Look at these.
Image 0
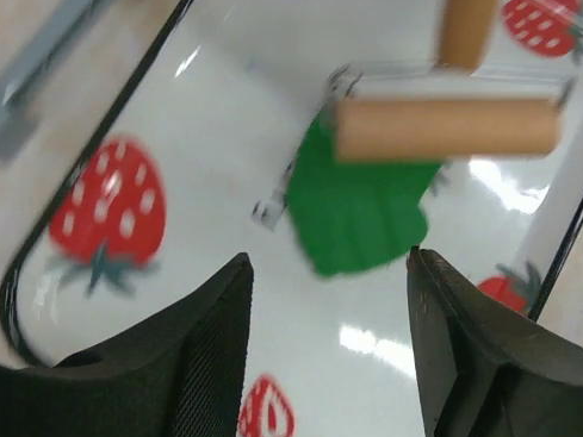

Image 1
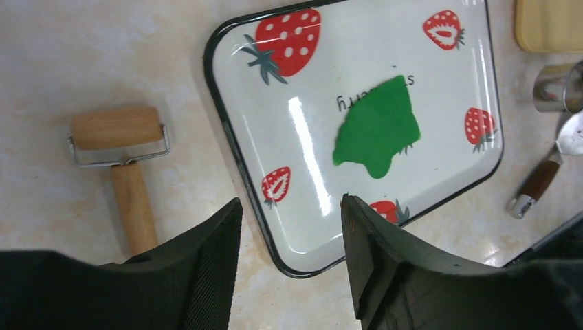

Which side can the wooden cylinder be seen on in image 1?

left

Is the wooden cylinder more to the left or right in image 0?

right

